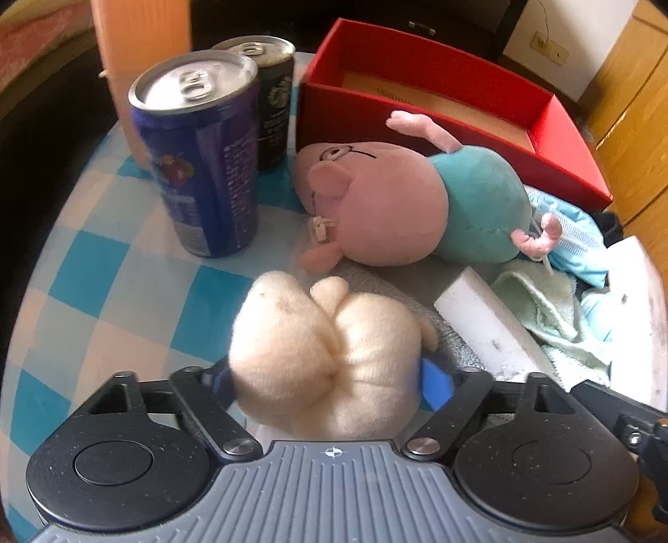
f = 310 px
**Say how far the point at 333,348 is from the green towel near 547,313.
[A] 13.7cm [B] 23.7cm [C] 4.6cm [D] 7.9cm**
A

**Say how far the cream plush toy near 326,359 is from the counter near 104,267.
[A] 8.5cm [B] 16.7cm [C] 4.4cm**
B

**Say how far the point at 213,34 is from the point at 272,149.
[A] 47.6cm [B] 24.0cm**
A

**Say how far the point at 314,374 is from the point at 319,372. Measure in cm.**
0.2cm

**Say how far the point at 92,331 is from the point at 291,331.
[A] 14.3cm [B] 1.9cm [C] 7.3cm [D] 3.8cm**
A

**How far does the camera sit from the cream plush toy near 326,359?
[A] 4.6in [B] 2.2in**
A

